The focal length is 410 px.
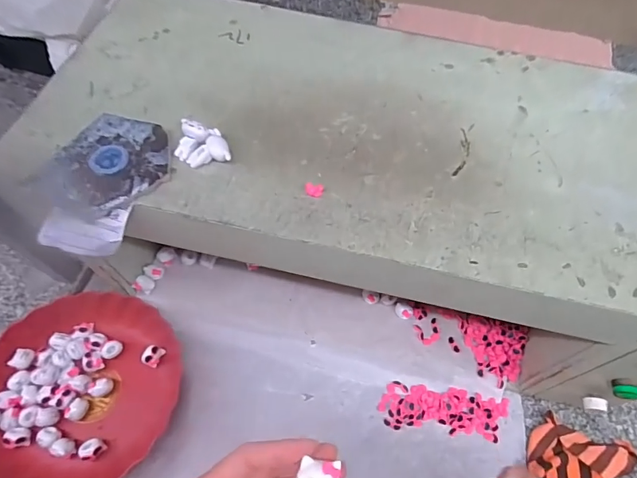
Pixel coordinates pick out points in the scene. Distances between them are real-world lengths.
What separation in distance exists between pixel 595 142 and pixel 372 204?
23.2cm

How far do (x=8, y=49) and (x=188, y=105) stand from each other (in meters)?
0.659

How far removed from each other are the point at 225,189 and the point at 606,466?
0.553 metres

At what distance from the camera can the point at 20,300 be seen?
2.080 feet

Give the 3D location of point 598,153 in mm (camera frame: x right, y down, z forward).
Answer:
(267, -80, 370)

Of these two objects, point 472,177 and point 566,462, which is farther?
point 566,462

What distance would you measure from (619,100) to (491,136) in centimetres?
15.6

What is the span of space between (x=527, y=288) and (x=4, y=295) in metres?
0.699

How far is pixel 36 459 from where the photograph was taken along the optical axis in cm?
51.5

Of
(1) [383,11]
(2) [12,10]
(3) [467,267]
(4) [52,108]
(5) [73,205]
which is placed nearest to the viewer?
(3) [467,267]

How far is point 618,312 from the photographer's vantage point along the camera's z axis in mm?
297

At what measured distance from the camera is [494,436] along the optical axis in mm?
501

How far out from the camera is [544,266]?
31.1 centimetres

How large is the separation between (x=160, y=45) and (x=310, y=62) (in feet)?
0.519

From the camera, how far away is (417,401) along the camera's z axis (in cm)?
52.6

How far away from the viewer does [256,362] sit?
0.552 m

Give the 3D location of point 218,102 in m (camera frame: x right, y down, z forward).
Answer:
(-0.091, -0.127, 0.408)

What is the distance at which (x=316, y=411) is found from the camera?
0.532 m

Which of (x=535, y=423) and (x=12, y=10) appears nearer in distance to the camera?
(x=535, y=423)

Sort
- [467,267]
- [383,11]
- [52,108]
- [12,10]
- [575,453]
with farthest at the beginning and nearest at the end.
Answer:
[383,11] → [12,10] → [575,453] → [52,108] → [467,267]

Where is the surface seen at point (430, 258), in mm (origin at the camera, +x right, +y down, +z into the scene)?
(91, 16, 321)

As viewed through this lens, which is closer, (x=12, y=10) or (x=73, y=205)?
(x=73, y=205)

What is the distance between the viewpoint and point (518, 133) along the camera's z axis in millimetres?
384
